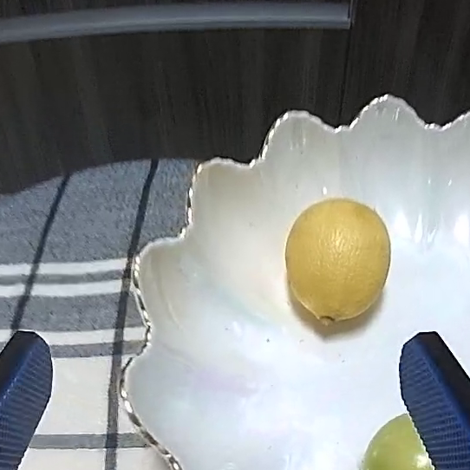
Q1. What's the lemon near (x=340, y=244)'s width?
A1. About 0.051 m

